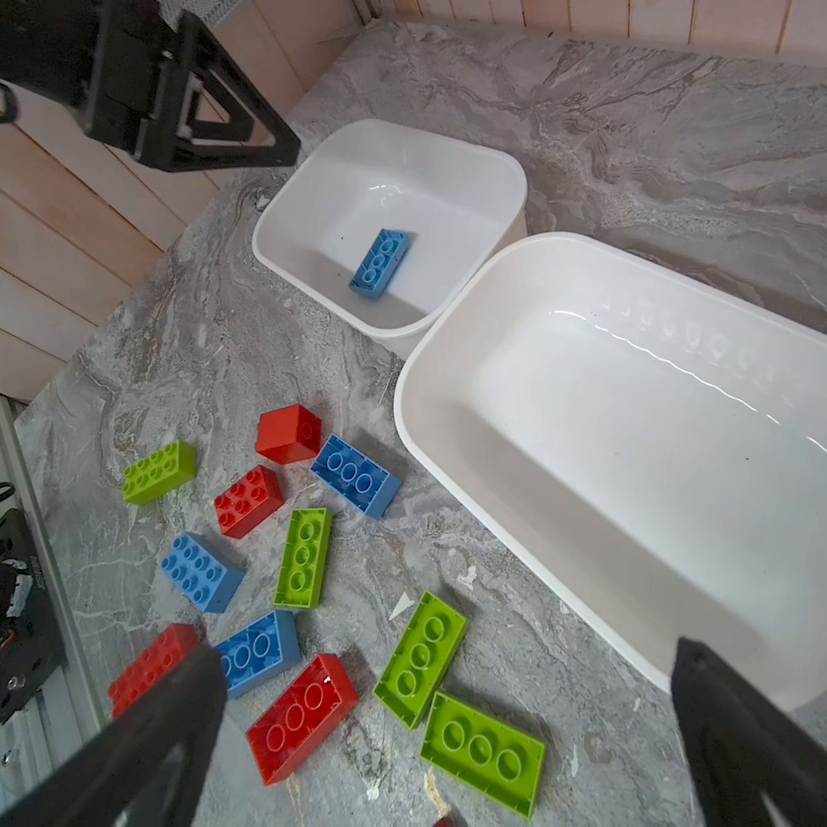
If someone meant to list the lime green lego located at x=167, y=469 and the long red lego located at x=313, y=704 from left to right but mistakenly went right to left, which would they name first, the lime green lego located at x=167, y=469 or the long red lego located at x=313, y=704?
the long red lego
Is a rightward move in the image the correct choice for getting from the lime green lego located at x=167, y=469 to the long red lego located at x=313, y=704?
yes
